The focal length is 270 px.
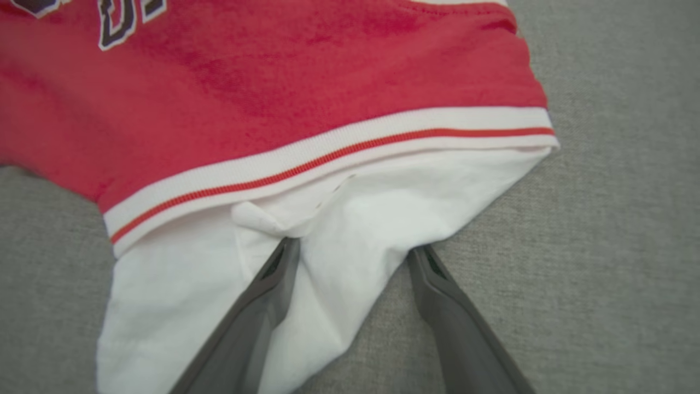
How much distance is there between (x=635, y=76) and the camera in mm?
111

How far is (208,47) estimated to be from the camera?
0.12 meters

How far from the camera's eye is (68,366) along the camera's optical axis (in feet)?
0.26

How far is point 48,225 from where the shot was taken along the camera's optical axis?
93mm

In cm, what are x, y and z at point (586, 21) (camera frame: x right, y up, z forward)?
(11.8, 8.6, 12.7)

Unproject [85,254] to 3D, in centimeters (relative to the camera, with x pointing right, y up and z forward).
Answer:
(-9.2, -2.1, 9.1)

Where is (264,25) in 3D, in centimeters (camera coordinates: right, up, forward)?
(-3.8, 7.6, 12.0)

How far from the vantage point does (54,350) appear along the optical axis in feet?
0.26

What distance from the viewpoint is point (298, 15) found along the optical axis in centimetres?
12.1

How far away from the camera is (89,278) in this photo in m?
0.09

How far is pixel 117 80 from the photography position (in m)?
0.12

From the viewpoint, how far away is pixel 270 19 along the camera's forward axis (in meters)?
0.12
